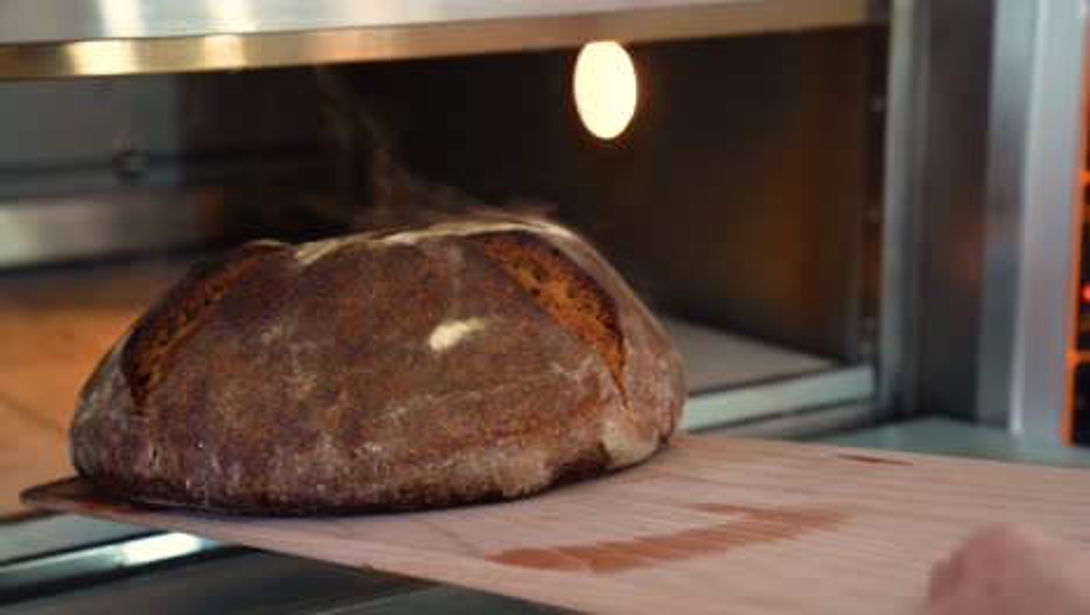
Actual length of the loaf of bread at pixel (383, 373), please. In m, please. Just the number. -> 0.29
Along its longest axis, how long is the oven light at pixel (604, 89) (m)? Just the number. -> 0.06
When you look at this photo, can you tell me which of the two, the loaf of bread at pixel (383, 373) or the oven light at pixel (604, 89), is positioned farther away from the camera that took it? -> oven light
